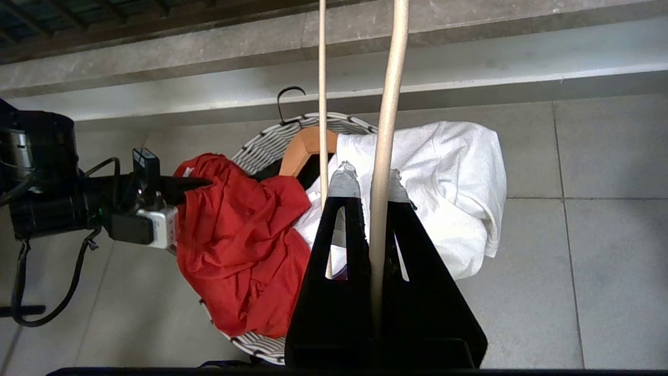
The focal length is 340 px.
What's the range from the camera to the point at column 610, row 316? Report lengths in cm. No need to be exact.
About 62 centimeters.
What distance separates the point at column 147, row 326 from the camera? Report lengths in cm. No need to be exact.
93 centimeters.
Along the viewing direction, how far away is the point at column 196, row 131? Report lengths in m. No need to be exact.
1.11 meters from the camera.
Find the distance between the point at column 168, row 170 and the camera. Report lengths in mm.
Around 1091 millimeters.
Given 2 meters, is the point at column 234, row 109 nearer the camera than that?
Yes.
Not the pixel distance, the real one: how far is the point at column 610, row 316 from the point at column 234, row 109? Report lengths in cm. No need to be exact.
I get 101 centimeters.
